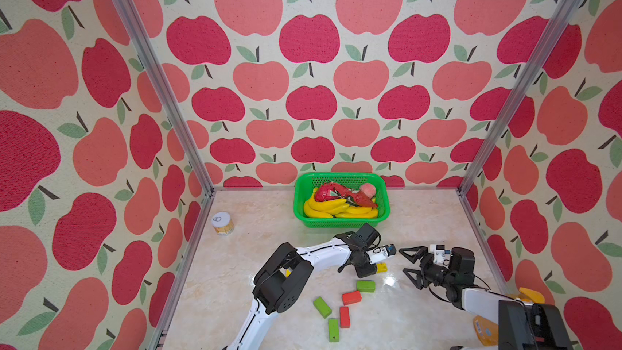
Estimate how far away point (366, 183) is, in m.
1.16
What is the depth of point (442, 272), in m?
0.79
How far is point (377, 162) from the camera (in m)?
1.18
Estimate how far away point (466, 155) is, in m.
1.14
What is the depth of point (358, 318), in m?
0.87
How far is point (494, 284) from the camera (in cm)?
94.6
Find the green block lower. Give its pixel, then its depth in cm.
(333, 330), 82.5 cm
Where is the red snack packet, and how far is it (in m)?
(326, 191), 1.106 m
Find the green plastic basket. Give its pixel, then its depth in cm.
(304, 183), 115.3 cm
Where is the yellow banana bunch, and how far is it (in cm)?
(340, 208), 104.7 cm
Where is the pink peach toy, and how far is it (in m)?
(369, 189), 1.134 m
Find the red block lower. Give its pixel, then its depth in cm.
(344, 311), 86.3 cm
